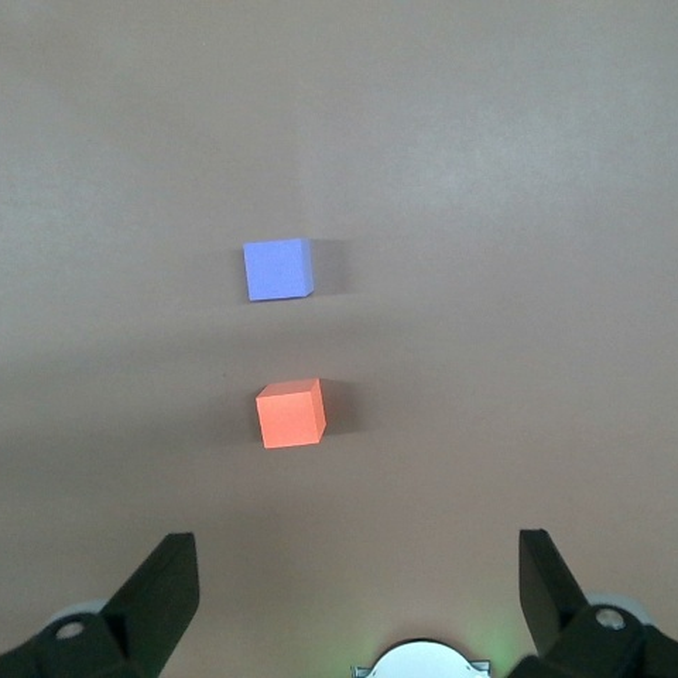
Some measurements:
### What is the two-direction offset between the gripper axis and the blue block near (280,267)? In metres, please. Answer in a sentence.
Aligning the claw with the blue block near (280,267) in the tool frame takes 0.105m left and 0.089m up.

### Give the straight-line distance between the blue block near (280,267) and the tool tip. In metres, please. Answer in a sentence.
From the fingertips, the distance to the blue block near (280,267) comes to 0.444m.

